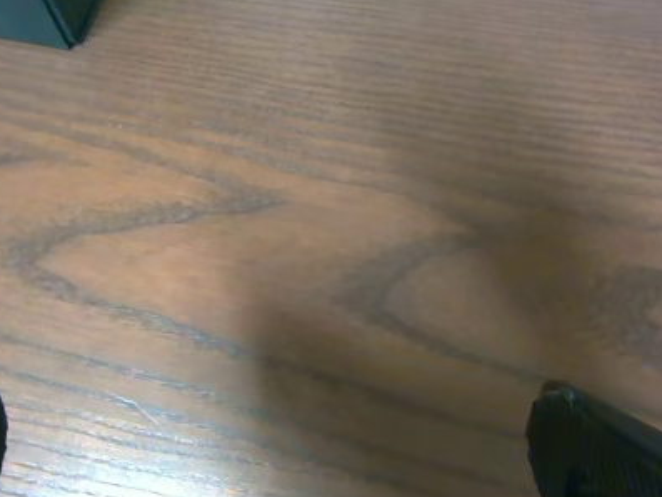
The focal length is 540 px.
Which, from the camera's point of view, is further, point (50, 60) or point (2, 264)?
point (50, 60)

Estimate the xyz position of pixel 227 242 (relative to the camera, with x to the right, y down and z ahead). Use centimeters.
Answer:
(-4.2, -0.2, 21.7)

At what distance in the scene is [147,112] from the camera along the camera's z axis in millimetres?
235

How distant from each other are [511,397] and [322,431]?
6.8 centimetres

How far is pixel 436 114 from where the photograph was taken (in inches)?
9.53

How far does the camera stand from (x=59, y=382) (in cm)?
19.4

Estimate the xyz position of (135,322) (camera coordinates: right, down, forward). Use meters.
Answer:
(-0.076, 0.029, 0.203)

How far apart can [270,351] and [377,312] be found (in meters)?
0.04

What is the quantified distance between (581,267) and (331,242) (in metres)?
0.10

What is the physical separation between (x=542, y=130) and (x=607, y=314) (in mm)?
80

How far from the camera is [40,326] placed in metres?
0.20

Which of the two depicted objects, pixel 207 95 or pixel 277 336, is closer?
pixel 277 336

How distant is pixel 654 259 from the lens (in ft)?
0.74

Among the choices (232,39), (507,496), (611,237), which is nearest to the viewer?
(507,496)

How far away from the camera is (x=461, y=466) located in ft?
0.64

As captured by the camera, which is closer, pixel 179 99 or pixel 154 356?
pixel 154 356

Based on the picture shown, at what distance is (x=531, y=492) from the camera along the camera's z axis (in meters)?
0.19

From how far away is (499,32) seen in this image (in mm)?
259

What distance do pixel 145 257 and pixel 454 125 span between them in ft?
0.47

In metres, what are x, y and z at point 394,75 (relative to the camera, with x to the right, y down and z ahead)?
(0.028, -0.079, 0.248)

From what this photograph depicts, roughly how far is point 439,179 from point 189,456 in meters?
0.15

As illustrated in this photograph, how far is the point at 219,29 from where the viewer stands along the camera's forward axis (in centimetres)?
25.3

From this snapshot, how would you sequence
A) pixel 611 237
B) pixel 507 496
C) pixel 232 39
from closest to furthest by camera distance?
pixel 507 496
pixel 611 237
pixel 232 39
